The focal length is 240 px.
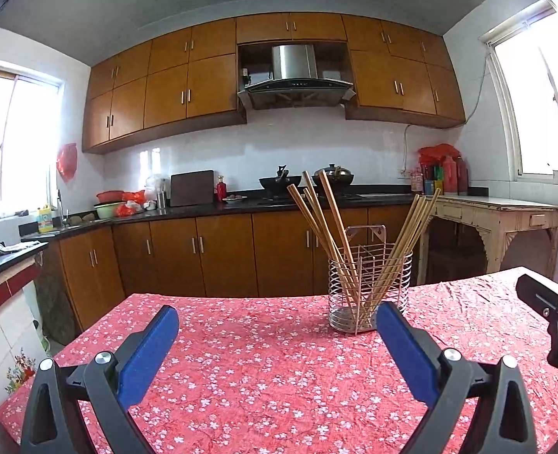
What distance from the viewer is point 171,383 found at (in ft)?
0.808

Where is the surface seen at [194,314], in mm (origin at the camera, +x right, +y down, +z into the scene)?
(-172, 177, 444)

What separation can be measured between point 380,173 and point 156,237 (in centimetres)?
191.1

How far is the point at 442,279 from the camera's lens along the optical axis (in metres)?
1.199

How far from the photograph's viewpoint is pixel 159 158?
201.9 centimetres

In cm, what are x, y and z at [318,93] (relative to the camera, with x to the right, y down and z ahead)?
(30.0, -101.3, 159.8)

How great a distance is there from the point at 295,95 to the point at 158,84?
45.10 inches

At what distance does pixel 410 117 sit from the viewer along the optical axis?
1714 mm

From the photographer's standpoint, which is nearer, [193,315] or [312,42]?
[193,315]

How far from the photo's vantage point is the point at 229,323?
41.4 centimetres

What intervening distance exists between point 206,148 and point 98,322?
1.885 m

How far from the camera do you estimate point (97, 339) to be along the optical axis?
31.3cm

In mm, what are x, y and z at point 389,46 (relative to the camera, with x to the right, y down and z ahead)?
(935, -1548, 1447)

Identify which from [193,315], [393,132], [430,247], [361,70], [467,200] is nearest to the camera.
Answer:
[193,315]

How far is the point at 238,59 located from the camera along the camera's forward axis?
1537 mm

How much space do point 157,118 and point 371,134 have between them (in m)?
1.835

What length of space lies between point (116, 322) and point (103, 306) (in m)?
1.384

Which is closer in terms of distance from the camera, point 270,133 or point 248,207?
point 248,207

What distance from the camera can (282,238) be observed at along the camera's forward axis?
4.976 ft

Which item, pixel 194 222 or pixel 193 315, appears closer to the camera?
pixel 193 315

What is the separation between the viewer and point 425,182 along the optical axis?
1.843m

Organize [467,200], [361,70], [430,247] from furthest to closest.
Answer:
[361,70] → [430,247] → [467,200]

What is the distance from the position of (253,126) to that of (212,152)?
1.407ft
